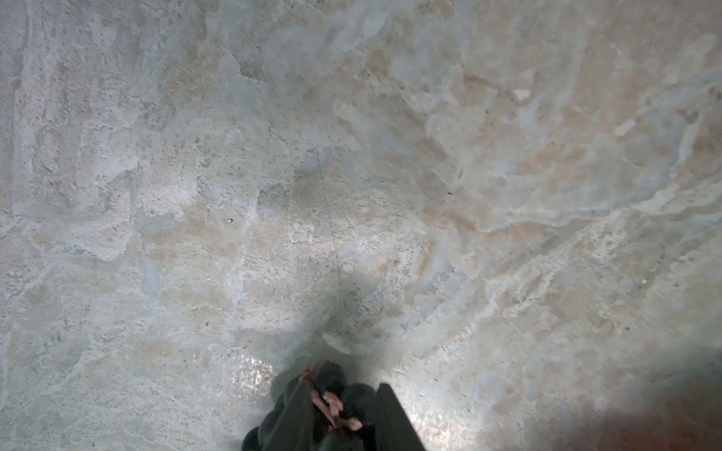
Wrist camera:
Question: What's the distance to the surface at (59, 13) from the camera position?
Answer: 152 mm

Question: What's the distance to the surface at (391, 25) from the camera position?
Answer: 158 mm

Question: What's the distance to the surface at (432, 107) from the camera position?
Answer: 161 mm

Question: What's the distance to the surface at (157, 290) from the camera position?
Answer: 163 mm

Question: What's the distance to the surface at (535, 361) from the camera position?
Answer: 172 mm

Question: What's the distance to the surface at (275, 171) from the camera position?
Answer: 164 mm

